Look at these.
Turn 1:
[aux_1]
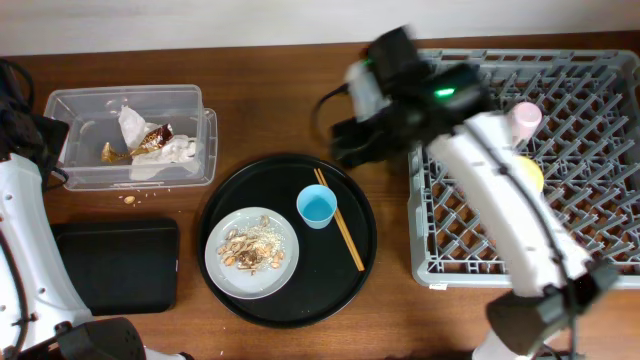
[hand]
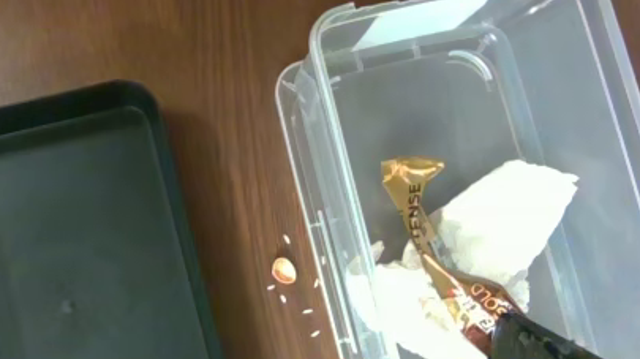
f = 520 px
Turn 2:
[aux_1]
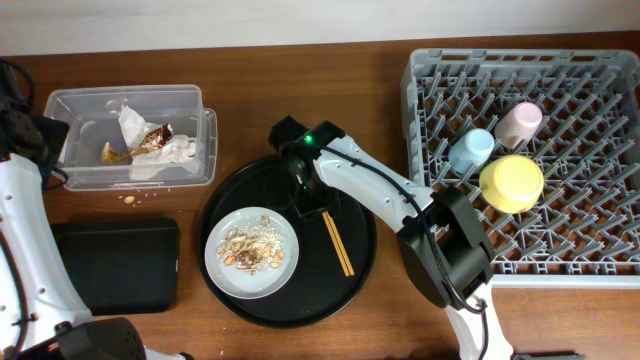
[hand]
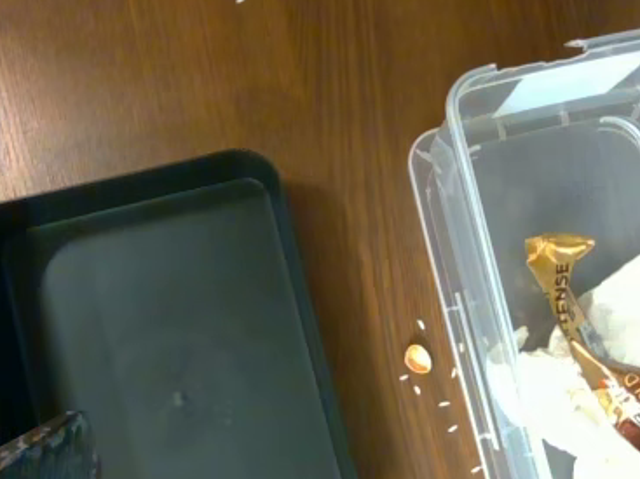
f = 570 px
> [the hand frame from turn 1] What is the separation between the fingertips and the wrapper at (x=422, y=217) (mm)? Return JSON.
{"answer_mm": 302}
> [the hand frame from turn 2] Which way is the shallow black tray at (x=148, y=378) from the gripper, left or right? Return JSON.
{"answer": "left"}
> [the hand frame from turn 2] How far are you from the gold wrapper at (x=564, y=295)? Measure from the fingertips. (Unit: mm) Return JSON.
{"answer_mm": 295}
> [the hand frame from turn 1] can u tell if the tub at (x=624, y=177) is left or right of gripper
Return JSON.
{"answer": "right"}
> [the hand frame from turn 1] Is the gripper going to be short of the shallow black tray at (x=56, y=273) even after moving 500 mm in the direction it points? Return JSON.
{"answer": false}
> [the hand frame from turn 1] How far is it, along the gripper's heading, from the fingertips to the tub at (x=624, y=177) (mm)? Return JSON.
{"answer_mm": 216}
